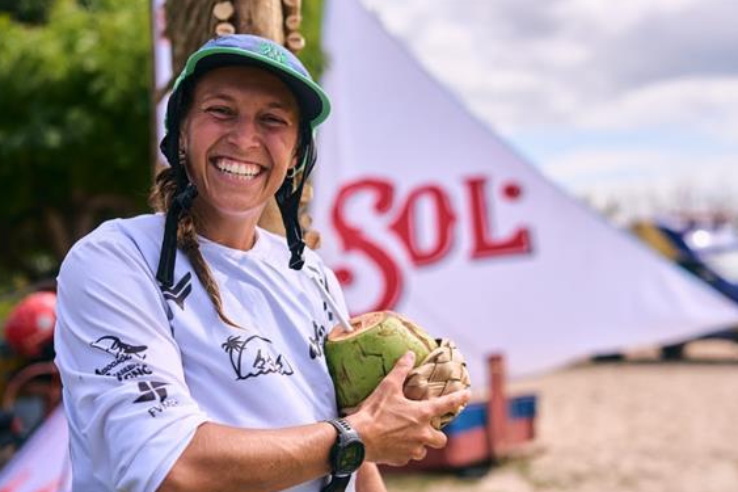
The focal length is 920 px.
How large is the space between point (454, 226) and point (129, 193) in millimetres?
5973

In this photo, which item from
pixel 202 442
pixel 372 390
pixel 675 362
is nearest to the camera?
pixel 202 442

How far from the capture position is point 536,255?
7452 mm

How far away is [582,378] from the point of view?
1498cm

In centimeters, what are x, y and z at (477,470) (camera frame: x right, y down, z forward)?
(95, 196, 808)

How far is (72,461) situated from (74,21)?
33.8 ft

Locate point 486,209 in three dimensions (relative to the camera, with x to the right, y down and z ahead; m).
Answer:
(0.98, -0.31, 7.63)

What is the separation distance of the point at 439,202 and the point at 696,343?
38.3 ft

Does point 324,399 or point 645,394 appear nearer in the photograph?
point 324,399

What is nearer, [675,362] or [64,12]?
[64,12]

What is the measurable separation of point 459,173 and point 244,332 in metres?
6.31

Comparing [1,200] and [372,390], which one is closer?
[372,390]

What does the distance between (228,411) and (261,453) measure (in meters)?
0.11

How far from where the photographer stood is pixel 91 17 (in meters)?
11.0

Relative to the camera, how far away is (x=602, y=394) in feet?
42.0

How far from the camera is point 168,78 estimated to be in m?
3.02

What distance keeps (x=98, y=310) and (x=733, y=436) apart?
351 inches

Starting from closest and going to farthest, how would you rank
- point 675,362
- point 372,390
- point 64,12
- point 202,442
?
point 202,442 < point 372,390 < point 64,12 < point 675,362

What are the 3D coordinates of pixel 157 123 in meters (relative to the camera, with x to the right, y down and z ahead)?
(-0.67, -0.39, 2.92)

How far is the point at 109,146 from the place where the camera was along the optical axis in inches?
419

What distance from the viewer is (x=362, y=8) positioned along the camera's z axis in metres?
7.65

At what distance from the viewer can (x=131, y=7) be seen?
35.7ft

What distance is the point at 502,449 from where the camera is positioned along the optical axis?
332 inches
